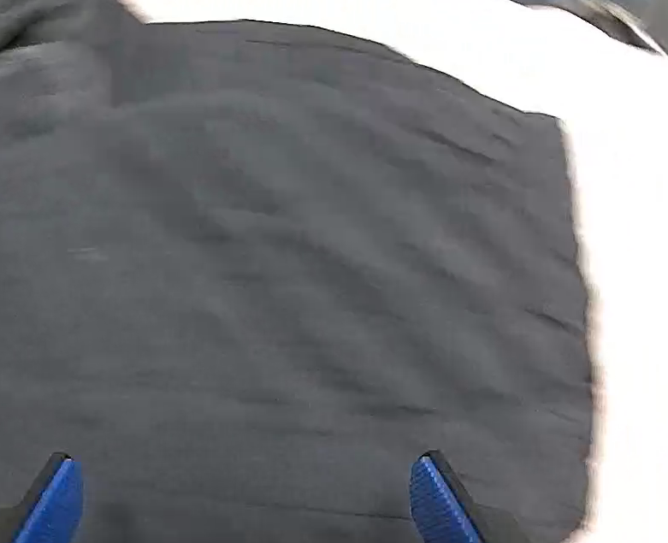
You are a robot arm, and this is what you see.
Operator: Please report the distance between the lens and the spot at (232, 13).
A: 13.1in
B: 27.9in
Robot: A
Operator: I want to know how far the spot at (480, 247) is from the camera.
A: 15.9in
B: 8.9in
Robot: B
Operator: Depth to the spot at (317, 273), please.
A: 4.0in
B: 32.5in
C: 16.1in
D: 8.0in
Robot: D
